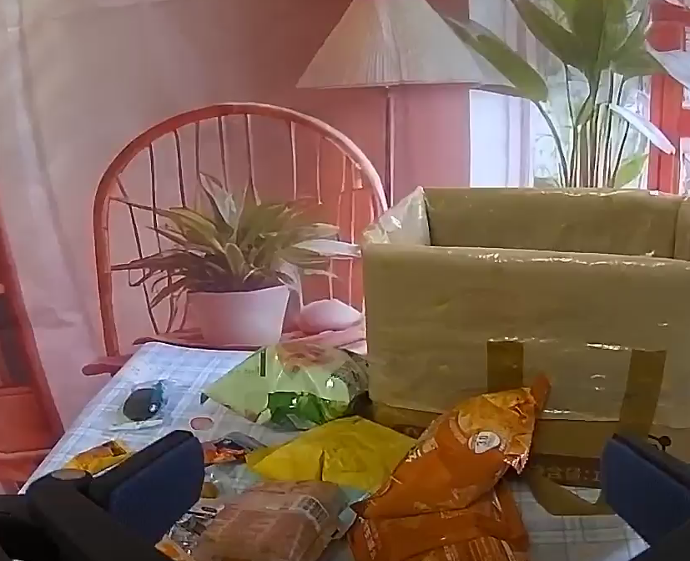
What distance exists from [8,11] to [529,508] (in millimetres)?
811

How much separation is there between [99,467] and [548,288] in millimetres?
447

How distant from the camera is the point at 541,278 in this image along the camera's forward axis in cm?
42.9

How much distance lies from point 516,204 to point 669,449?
0.288 metres

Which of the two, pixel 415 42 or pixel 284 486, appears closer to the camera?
pixel 284 486

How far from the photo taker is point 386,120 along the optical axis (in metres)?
0.772

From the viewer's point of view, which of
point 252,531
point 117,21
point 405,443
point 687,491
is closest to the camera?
point 687,491

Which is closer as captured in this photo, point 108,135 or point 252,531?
point 252,531

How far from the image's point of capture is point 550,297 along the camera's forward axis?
432mm

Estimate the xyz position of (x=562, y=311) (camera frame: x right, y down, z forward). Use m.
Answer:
(0.157, 0.023, 0.432)

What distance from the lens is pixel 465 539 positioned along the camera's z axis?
0.391 m

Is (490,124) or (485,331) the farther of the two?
(490,124)

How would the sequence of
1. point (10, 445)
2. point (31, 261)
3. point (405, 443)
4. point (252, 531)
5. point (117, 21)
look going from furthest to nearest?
point (10, 445) → point (31, 261) → point (117, 21) → point (405, 443) → point (252, 531)

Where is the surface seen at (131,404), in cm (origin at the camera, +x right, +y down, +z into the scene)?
(-23.8, 13.6, 65.3)

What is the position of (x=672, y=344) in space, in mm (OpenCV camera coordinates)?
(239, 47, 411)

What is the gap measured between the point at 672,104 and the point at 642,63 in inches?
3.29

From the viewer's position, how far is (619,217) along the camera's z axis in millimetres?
577

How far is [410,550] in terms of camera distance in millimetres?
397

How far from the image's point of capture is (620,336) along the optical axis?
1.389ft

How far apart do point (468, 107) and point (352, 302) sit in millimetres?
307

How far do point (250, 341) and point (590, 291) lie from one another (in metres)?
0.539

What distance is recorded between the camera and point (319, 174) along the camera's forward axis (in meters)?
0.790

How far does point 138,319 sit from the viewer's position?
0.839 meters
